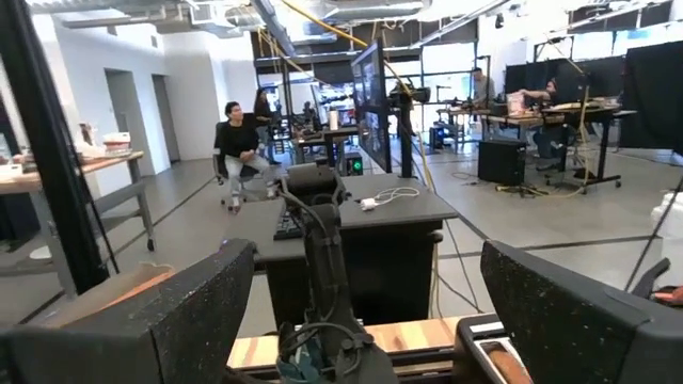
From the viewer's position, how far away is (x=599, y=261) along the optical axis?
2581mm

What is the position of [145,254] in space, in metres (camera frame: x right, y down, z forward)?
(-1.819, 0.569, 3.241)

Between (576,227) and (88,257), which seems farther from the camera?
(576,227)

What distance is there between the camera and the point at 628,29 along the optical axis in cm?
490.7

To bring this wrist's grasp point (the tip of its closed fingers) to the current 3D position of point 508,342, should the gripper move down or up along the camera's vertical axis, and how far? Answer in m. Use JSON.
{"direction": "down", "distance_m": 0.201}

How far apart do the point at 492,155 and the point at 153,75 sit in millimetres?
5749

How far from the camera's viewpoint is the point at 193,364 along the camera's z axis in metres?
0.07

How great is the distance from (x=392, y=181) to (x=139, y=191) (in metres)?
2.83

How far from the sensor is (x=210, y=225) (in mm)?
3869

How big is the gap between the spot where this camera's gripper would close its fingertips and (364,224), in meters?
0.94

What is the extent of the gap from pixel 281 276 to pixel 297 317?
17.4cm

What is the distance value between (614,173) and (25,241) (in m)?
7.03

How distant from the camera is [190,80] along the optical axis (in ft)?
20.23

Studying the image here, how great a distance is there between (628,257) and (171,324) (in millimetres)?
3408

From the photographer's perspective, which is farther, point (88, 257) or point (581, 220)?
point (581, 220)

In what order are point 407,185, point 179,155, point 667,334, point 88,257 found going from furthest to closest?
point 179,155, point 407,185, point 88,257, point 667,334

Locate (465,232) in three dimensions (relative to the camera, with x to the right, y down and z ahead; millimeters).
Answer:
(1216, 362, 3294)

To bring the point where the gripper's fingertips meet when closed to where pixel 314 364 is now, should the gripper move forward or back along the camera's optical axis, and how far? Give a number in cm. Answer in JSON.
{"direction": "forward", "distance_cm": 39.2}

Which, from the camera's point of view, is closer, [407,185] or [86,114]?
[407,185]

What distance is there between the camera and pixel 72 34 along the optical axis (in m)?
4.67

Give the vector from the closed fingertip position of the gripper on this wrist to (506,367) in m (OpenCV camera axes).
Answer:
(0.216, 0.216, 0.353)

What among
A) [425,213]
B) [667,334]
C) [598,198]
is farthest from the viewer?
[598,198]

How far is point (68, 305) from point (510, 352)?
58.5 cm

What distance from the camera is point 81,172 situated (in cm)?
52.5

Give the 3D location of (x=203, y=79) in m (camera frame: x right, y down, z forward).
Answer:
(-2.408, -2.044, 6.132)

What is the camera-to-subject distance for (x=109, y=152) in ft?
9.86

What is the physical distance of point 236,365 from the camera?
0.70 meters
